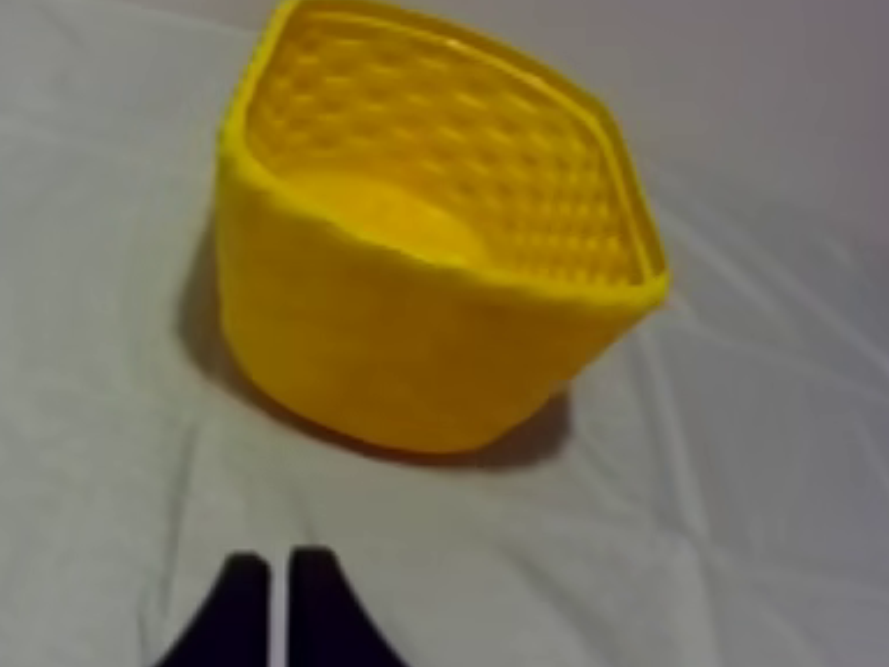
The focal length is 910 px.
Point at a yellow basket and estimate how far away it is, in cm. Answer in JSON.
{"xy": [443, 262], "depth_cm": 27.9}
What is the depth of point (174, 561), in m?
0.302
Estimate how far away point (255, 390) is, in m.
0.368
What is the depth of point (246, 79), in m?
0.330
